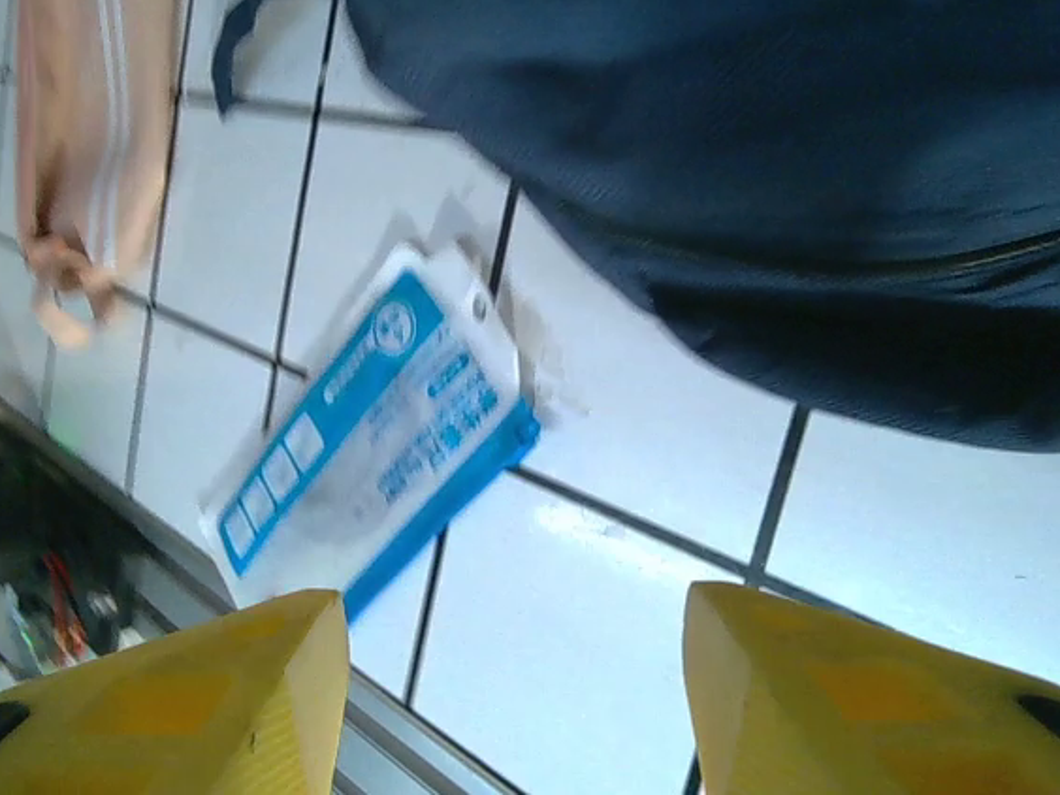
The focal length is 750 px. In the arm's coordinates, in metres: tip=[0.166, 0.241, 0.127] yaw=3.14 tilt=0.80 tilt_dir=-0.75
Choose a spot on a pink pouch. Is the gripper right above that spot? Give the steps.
Pink pouch: pixel (91, 100)
Spot straight below the gripper: (787, 500)
Error right in the picture ≈ -0.316 m
Error up in the picture ≈ 0.172 m
Picture right, in the arm's axes = (cos(yaw), sin(yaw)) = (cos(3.14), sin(3.14)) = (-1.000, 0.002)
Picture up, in the arm's axes = (-sin(yaw), cos(yaw)) = (-0.002, -1.000)
Move = error right * picture right + error up * picture up = -0.316 * (-1.000, 0.002) + 0.172 * (-0.002, -1.000) = (0.316, -0.173) m
Goal = tip + move = (0.166, 0.241) + (0.316, -0.173) = (0.482, 0.068) m
Distance to move = sqrt(0.316^2 + (-0.173)^2) = 0.360 m
Lined up (within 0.02 m)? 0.360 >= 0.02, so no
